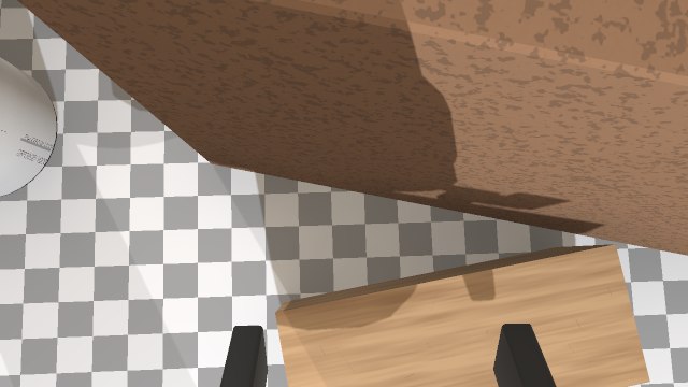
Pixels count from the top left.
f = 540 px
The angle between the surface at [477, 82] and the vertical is 0°.
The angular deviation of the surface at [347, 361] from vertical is 90°.
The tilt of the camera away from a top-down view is 7°.
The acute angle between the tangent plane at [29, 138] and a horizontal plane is 90°.
